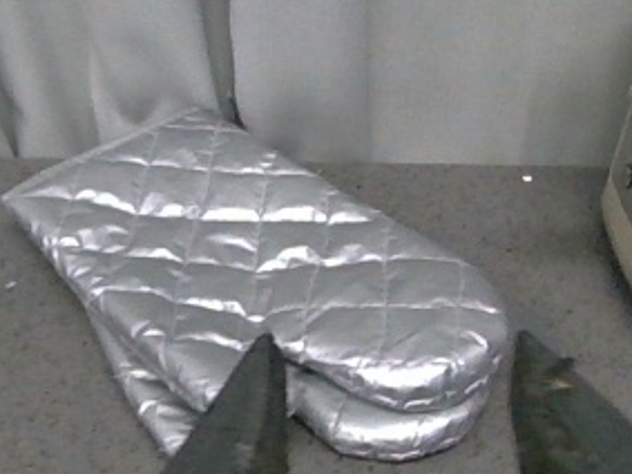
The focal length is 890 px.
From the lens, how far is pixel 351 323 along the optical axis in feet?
1.389

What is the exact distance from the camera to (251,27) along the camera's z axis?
20.73 inches

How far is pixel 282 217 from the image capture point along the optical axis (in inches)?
19.48

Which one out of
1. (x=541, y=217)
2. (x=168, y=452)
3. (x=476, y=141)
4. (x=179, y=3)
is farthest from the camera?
(x=476, y=141)

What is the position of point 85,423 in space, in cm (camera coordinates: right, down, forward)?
(-10.9, 8.8, 42.5)

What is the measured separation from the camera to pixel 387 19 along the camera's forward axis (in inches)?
21.78

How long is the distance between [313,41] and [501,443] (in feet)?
0.846

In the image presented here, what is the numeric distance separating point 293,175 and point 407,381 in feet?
0.554

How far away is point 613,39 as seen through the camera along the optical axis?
55.3 cm

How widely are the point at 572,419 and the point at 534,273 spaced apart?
0.455m

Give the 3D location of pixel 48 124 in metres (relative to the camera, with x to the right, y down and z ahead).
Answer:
(-0.181, -0.076, 0.596)

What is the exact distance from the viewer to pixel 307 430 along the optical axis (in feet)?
1.408

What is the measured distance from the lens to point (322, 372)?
0.414 metres

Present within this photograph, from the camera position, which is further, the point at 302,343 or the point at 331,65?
the point at 331,65

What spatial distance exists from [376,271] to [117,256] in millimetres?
136

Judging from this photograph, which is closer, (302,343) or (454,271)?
(302,343)

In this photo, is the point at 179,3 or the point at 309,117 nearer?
the point at 179,3

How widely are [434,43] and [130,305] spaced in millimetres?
264

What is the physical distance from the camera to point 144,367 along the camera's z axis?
42.7 cm

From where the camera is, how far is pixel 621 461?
0.078m

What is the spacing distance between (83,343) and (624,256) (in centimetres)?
29.8

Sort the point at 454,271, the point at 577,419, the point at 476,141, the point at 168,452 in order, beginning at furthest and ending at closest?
the point at 476,141
the point at 454,271
the point at 168,452
the point at 577,419

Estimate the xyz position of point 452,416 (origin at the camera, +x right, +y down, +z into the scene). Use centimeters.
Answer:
(6.2, 8.1, 40.8)
